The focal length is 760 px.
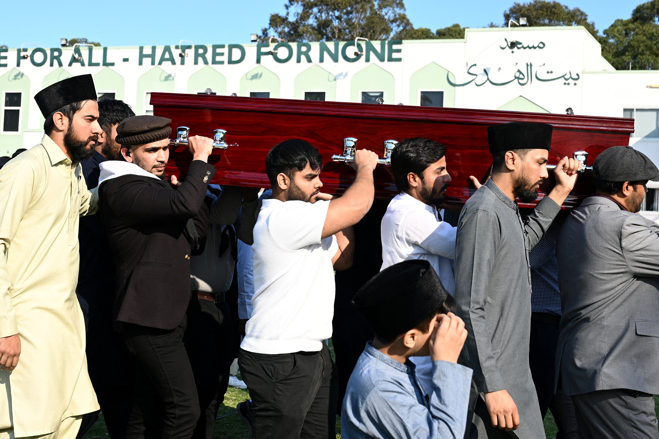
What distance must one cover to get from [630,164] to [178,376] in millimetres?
2211

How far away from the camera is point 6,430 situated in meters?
2.99

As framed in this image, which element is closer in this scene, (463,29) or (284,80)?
(284,80)

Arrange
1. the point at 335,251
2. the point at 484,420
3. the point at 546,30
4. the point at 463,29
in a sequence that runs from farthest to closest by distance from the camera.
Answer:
the point at 463,29, the point at 546,30, the point at 335,251, the point at 484,420

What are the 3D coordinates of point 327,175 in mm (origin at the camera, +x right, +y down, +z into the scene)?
(-12, -214, 3707)

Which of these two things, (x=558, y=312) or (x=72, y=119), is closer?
(x=72, y=119)

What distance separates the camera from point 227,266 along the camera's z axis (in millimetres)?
4227

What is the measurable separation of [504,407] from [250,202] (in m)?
1.72

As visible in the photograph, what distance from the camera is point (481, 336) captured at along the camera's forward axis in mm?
2857

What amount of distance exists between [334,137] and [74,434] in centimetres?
180

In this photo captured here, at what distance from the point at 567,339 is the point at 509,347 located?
2.00ft

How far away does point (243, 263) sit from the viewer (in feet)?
14.5

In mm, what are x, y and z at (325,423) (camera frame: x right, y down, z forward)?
(-18, 892, 3330)

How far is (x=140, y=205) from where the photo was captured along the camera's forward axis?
131 inches

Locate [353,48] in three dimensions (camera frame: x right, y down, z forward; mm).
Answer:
(769, -5551, 24947)

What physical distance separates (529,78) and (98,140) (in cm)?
2279

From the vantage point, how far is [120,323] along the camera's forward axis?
11.2 feet

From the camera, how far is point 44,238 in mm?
3108

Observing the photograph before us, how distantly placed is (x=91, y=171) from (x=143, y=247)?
39.5 inches

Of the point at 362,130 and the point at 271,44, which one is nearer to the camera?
the point at 362,130

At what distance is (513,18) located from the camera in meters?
39.5

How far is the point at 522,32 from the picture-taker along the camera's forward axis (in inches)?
967

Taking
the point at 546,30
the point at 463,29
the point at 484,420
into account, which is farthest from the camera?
the point at 463,29
